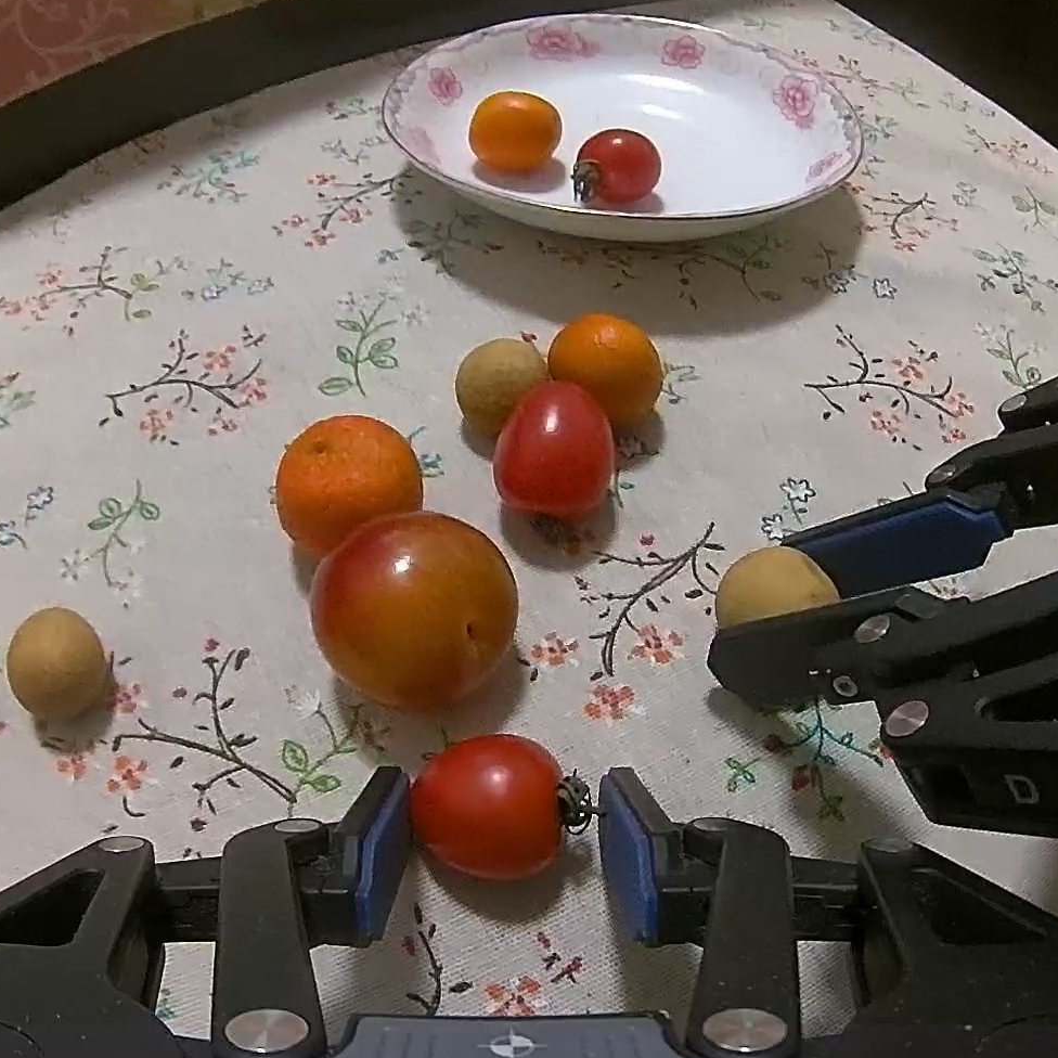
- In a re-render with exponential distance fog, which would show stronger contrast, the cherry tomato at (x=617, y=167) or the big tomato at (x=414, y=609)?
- the big tomato
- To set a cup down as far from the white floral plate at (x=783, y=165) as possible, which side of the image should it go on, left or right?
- left
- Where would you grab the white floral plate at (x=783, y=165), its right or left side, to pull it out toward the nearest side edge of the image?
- right
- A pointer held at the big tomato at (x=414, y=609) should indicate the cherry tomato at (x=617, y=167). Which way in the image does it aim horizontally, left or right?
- right
